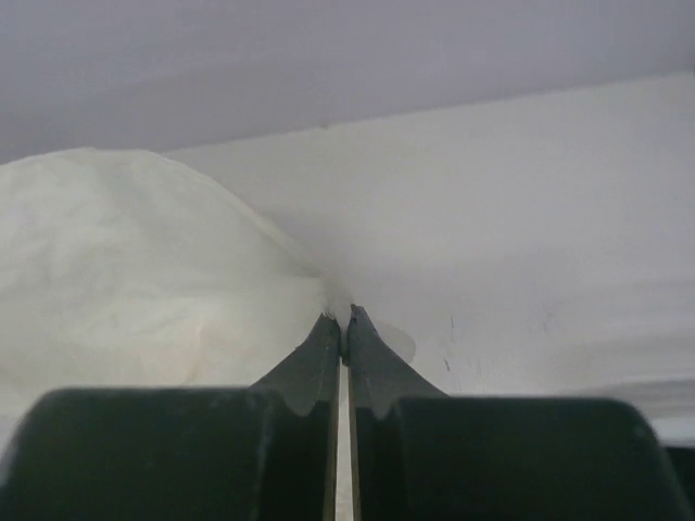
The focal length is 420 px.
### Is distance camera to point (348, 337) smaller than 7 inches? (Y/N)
Y

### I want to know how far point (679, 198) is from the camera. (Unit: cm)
41.2 centimeters

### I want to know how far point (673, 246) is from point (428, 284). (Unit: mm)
236 millimeters

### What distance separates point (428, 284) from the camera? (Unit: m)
0.434 meters

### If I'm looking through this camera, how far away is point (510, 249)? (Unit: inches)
16.8 inches

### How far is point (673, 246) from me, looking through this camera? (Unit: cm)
40.2 centimeters

